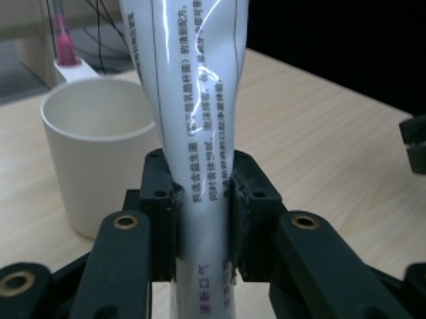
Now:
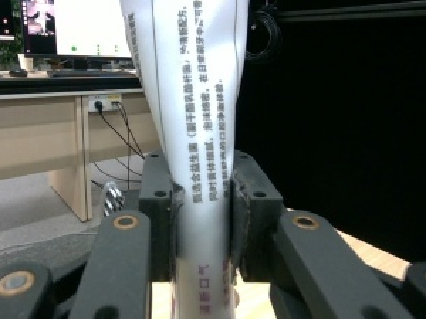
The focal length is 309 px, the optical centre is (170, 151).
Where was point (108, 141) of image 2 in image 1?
[76, 7]
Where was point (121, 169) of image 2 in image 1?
[92, 44]
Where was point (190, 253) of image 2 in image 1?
moved
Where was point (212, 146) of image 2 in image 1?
moved
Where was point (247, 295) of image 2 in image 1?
hidden
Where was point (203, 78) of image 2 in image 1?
moved
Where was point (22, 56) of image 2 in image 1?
out of view
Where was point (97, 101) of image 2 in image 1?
out of view
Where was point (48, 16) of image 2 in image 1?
out of view
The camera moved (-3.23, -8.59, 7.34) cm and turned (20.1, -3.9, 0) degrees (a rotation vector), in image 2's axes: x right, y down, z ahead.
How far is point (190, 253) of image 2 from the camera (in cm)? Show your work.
Match in image 1: it moved, so can't triangulate
Depth by eye: about 9.0 cm
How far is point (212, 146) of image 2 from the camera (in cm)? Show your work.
Match in image 1: it moved, so can't triangulate
Depth by eye: about 8.6 cm
